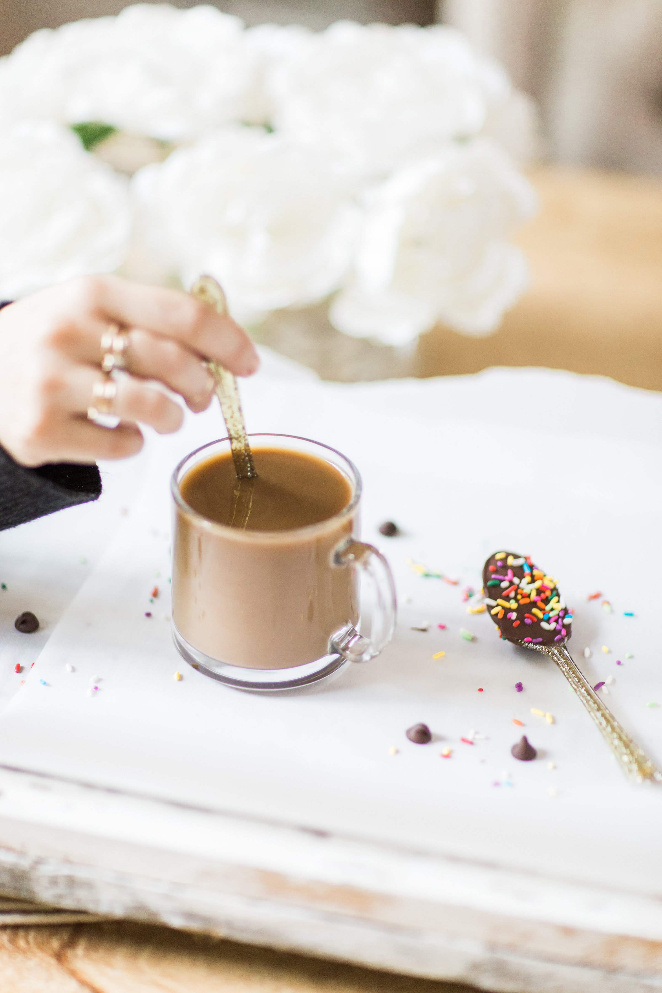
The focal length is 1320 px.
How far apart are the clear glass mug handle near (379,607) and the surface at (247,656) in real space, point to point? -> roughly 62 mm
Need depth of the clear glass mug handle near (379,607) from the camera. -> roughly 564 mm
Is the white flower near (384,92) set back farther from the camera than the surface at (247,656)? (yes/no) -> yes
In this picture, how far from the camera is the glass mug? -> roughly 556 mm
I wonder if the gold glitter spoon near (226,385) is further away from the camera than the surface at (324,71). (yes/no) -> no
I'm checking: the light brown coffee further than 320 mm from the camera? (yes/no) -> yes
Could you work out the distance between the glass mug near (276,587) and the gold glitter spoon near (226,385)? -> roughly 88 mm
